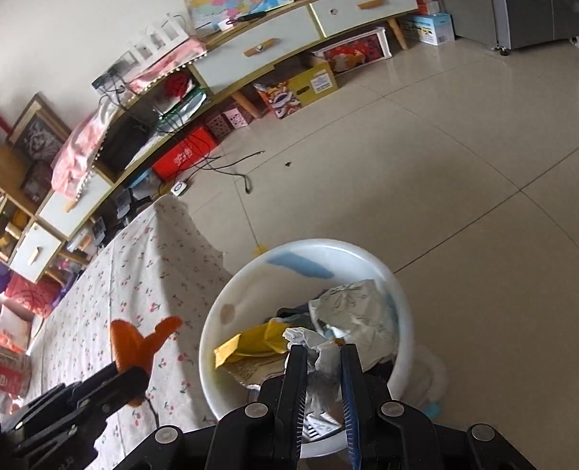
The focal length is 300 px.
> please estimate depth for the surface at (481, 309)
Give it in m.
0.424 meters
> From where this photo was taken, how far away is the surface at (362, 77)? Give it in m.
1.074 meters
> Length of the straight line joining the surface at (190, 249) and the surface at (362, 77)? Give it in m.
1.020 meters
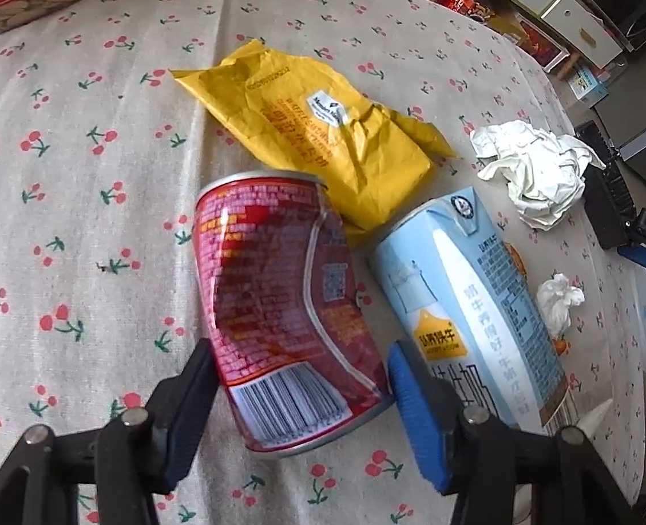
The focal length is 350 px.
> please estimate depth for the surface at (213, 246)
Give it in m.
0.091 meters
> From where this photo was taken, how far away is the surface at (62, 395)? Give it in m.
0.095 meters
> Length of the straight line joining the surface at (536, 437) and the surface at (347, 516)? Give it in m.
0.090 meters
